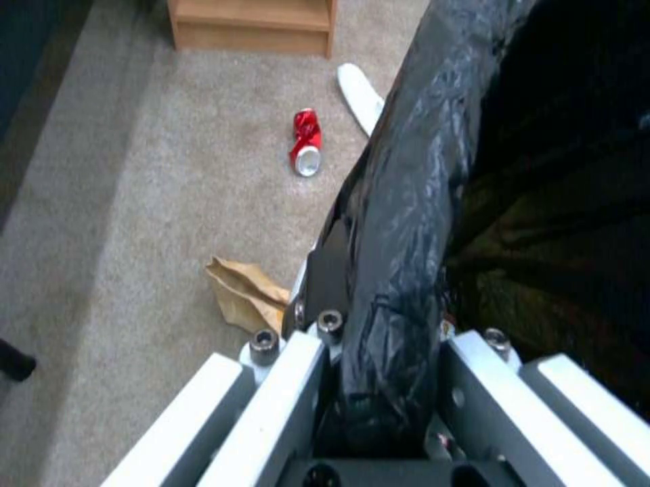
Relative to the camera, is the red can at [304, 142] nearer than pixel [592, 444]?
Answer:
No
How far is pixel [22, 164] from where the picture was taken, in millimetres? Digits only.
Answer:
615
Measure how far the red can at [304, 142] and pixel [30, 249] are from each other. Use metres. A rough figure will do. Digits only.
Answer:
0.50
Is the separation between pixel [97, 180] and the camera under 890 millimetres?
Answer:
Yes
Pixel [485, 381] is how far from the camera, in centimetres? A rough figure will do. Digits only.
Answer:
8
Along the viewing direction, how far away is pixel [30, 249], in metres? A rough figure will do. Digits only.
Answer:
0.55
